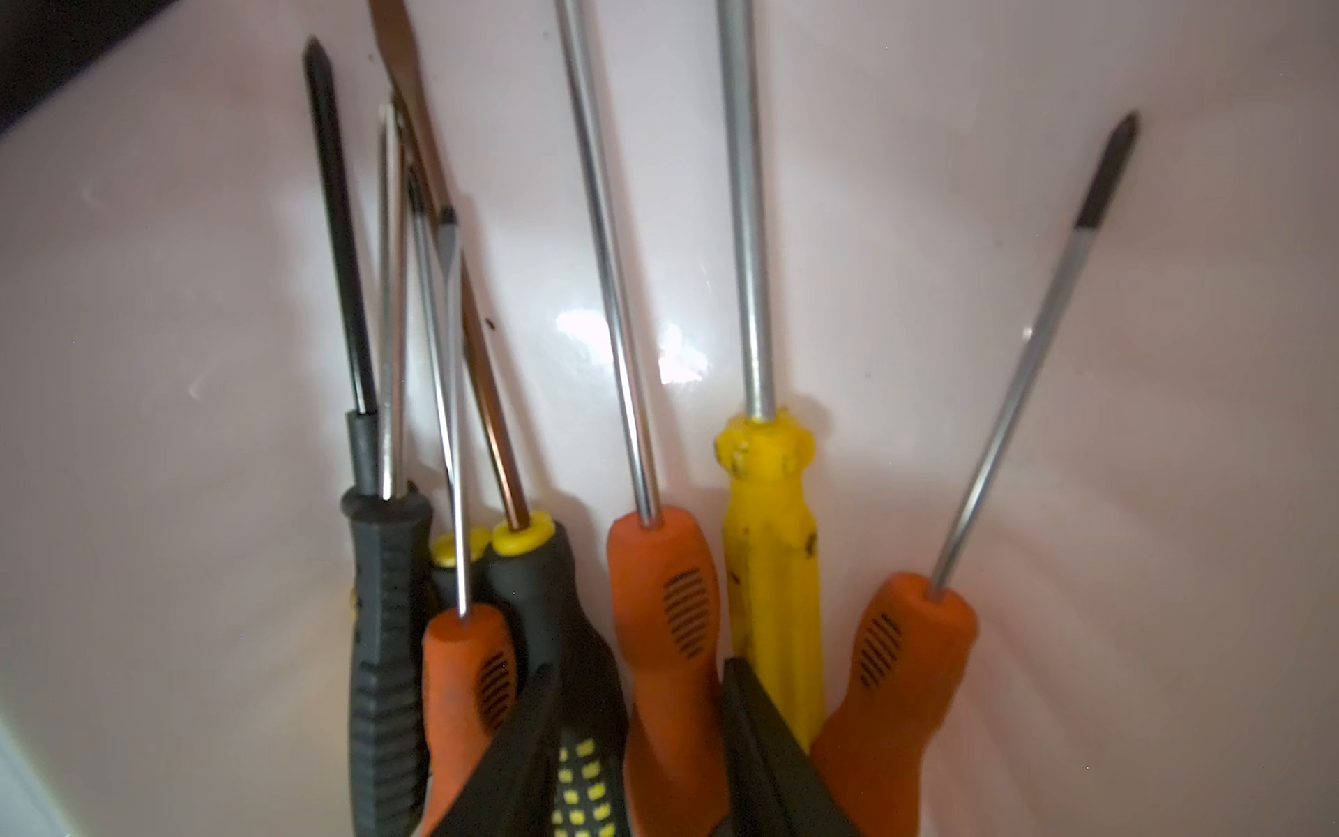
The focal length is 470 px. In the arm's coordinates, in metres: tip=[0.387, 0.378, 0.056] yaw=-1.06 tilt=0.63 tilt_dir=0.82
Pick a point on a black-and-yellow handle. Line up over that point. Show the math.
Black-and-yellow handle: pixel (551, 580)
Going straight down, the gripper lands at: (655, 685)
Offset right in the image ≈ -0.023 m
Offset up in the image ≈ 0.019 m
Image right, in the arm's axes = (cos(yaw), sin(yaw)) = (cos(-1.06), sin(-1.06)) = (0.489, -0.872)
Image up, in the arm's axes = (-sin(yaw), cos(yaw)) = (0.872, 0.489)
Move = offset right × image right + offset up × image up = -0.023 × (0.489, -0.872) + 0.019 × (0.872, 0.489) = (0.005, 0.029) m
Target = tip + move = (0.387, 0.378) + (0.005, 0.029) = (0.392, 0.407) m
Length of the move = √(0.005² + 0.029²) = 0.029 m
Lined up to begin with (within 0.02 m)? 0.029 ≥ 0.02, so no
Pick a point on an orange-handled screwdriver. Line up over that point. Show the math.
Orange-handled screwdriver: pixel (666, 580)
Going straight down, the gripper lands at: (655, 685)
Offset right in the image ≈ 0.002 m
Offset up in the image ≈ 0.020 m
Image right, in the arm's axes = (cos(yaw), sin(yaw)) = (cos(-1.06), sin(-1.06)) = (0.489, -0.872)
Image up, in the arm's axes = (-sin(yaw), cos(yaw)) = (0.872, 0.489)
Move = offset right × image right + offset up × image up = 0.002 × (0.489, -0.872) + 0.020 × (0.872, 0.489) = (0.018, 0.008) m
Target = tip + move = (0.387, 0.378) + (0.018, 0.008) = (0.405, 0.386) m
Length of the move = √(0.018² + 0.008²) = 0.01970 m
Lined up to begin with (within 0.02 m)? 0.01970 < 0.02, so yes
